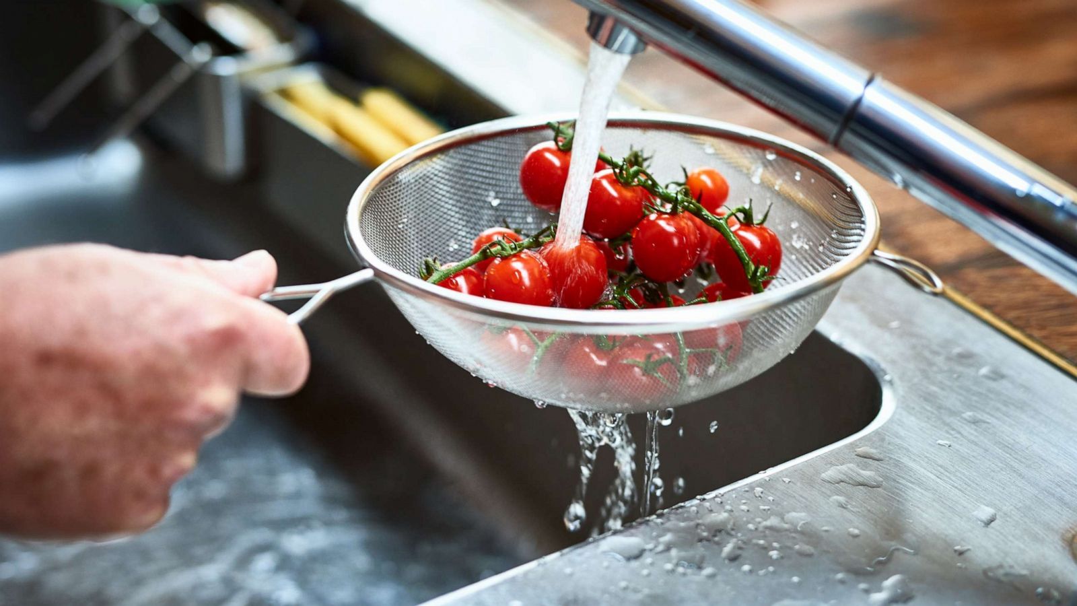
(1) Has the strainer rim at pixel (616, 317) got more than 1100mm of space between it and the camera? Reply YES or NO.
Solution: NO
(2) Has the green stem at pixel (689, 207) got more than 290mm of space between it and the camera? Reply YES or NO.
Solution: YES
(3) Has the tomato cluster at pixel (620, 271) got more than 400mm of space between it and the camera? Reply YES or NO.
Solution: YES
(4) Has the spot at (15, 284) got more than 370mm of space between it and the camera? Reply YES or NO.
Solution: YES
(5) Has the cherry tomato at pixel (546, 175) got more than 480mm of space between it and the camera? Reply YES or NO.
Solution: YES
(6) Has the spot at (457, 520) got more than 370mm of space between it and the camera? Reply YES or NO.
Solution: YES
